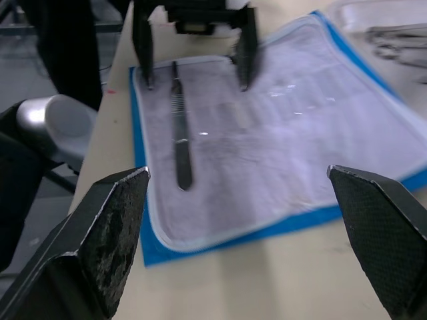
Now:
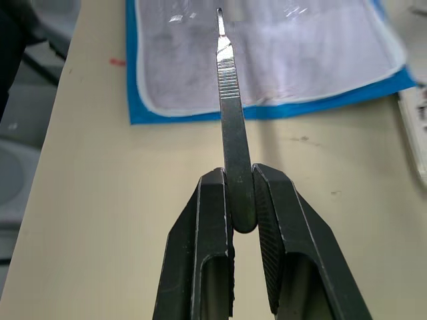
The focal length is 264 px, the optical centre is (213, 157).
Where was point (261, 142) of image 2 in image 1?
[302, 260]
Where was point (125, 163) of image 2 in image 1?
[142, 317]
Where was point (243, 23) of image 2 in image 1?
[252, 128]
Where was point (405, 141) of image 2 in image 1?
out of view
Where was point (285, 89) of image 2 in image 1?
[314, 191]
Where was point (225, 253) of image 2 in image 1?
on the gripper
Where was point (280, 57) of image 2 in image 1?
[299, 155]
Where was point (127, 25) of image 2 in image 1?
[134, 152]
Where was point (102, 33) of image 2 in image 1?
[110, 163]
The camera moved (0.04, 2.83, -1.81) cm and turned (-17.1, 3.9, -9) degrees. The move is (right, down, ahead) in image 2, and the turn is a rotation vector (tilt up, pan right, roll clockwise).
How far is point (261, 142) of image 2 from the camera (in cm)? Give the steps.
In image 1: (302, 260)
Lens distortion: small
With the camera's turn undone = (302, 260) rotated by (17.1, -3.9, 9) degrees = (267, 186)
Shift in y = 186 − 142 = 44 px
Pixels from centre = 186 − 157 = 29 px
Depth = (focal length × move down − pixels from centre × move ahead) / shift = (264 × 2.83 − 29 × (-1.81)) / 44 = (747.12 − (-52.49)) / 44 = 799.61 / 44 = 18.2 cm
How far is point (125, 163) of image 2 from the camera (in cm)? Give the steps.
In image 1: (142, 317)
Lens distortion: small
With the camera's turn undone = (142, 317) rotated by (17.1, -3.9, 9) degrees = (115, 213)
Shift in y = 213 − 163 = 50 px
Pixels from centre = 213 − 157 = 56 px
Depth = (focal length × move down − pixels from centre × move ahead) / shift = (264 × 2.83 − 56 × (-1.81)) / 50 = (747.12 − (-101.36)) / 50 = 848.48 / 50 = 17.0 cm
